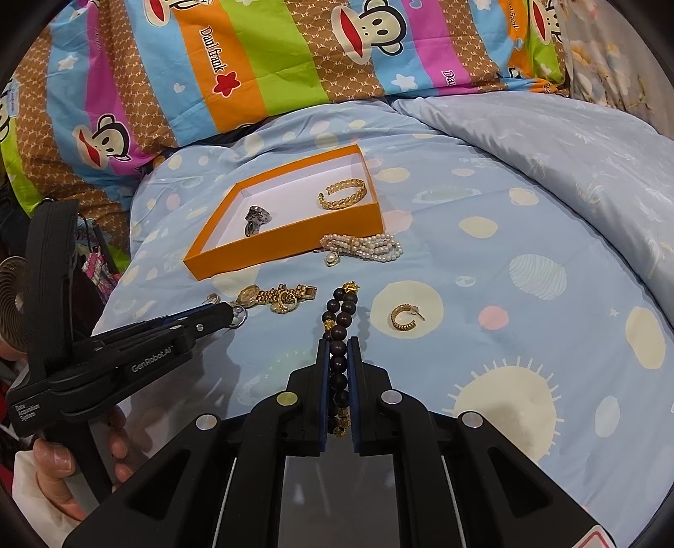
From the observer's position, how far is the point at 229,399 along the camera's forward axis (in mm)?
151

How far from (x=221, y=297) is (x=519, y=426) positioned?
9.76 inches

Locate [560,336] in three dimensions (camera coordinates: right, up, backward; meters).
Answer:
(0.135, -0.032, -0.114)

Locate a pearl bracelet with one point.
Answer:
(362, 247)

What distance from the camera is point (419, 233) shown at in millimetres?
212

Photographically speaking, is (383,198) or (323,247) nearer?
(323,247)

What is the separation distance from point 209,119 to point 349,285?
62.2 cm

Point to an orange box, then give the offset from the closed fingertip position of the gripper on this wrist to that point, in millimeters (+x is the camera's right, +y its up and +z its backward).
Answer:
[277, 252], offset (-58, 65, -108)

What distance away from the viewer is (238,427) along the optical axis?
0.068m

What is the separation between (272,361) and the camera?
164mm

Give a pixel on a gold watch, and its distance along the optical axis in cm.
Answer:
(269,295), 20.7 cm

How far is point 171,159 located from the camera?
54.4 centimetres

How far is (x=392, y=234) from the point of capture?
222 mm

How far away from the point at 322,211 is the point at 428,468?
0.898 ft

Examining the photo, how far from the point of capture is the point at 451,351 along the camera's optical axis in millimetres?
135

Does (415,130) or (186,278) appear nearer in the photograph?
(186,278)

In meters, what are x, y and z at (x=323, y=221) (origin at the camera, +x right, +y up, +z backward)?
(-0.012, 0.052, -0.214)

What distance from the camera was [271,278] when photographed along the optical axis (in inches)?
8.74

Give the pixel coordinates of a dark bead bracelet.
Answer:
(340, 324)

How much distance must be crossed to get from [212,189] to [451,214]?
45.8 centimetres

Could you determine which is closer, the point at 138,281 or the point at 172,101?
the point at 138,281
